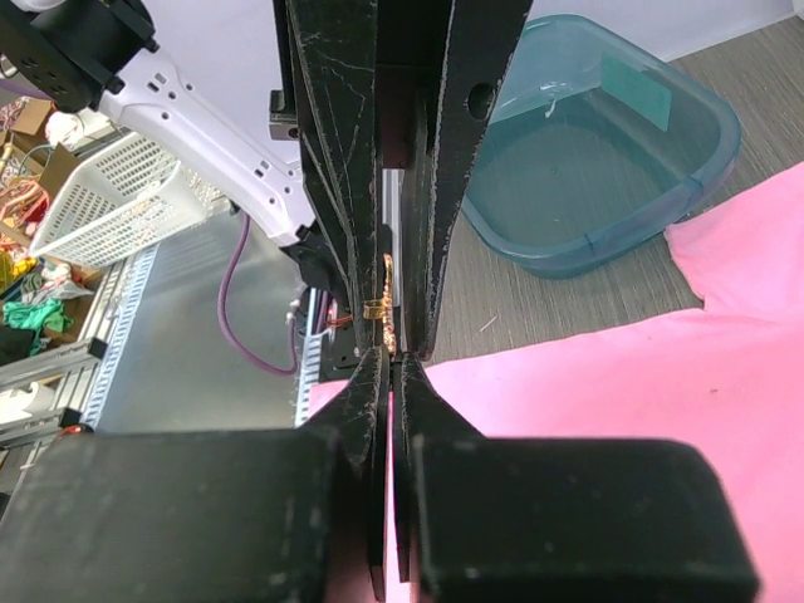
From the tips of the fingers, how far is it to the cloth seen at (707, 377)?
A: 35.8 cm B: 71.5 cm
Answer: A
